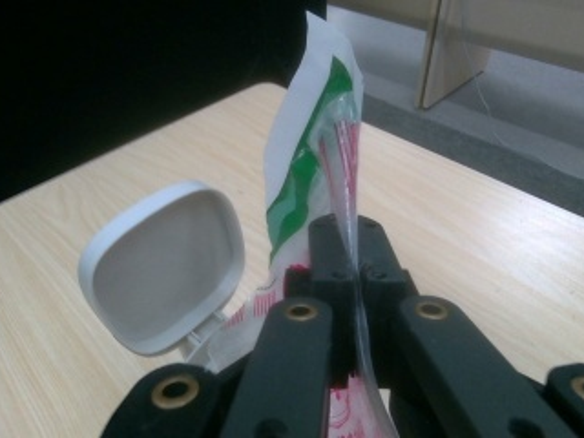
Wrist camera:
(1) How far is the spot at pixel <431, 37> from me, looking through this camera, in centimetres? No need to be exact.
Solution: about 152 centimetres
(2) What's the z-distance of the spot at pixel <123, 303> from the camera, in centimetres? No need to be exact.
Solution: about 17 centimetres
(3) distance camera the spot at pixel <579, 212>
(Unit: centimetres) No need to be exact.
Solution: about 126 centimetres
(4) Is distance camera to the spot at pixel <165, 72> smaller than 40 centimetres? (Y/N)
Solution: N
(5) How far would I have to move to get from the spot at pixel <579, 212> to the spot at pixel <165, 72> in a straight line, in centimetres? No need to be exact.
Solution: about 131 centimetres
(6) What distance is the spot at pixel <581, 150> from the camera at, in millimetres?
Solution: about 1486 millimetres
